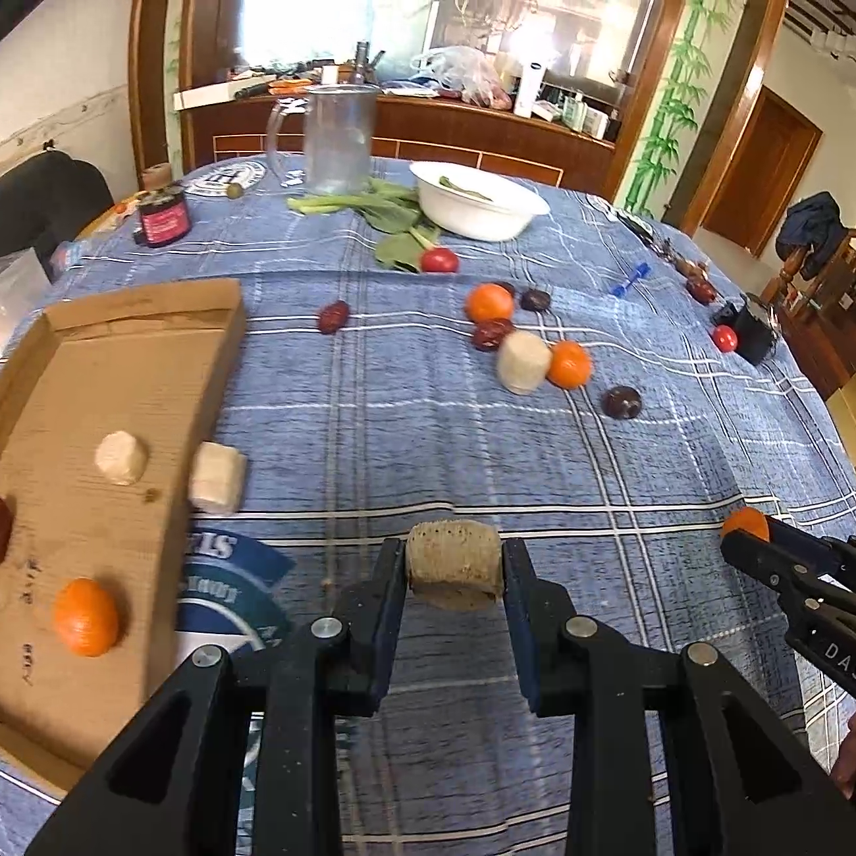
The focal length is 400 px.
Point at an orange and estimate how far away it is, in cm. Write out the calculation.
Position in the image: (571, 363)
Edges: (566, 389), (574, 341)
Apparent size = sqrt((574 - 566)^2 + (389 - 341)^2) = 49 px
Real size: about 3.4 cm
Distance from the camera = focal length * real size / apparent size = 400 * 3.4 / 49 = 27.8 cm
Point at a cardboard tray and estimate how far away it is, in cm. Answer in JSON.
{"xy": [143, 361], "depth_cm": 22.0}
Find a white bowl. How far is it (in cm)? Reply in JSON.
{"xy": [501, 218], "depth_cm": 34.8}
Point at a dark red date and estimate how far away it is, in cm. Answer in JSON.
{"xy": [332, 316], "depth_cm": 25.9}
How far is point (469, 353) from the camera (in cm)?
27.5
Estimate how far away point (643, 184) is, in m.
0.897
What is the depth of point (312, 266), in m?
0.278
